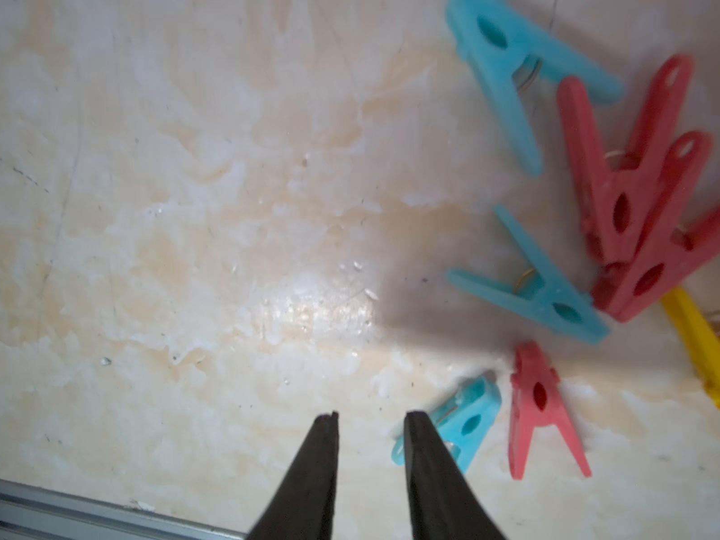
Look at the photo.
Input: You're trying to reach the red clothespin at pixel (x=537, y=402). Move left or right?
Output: right
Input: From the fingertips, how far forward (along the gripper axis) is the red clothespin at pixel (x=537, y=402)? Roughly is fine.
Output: 0.02 m
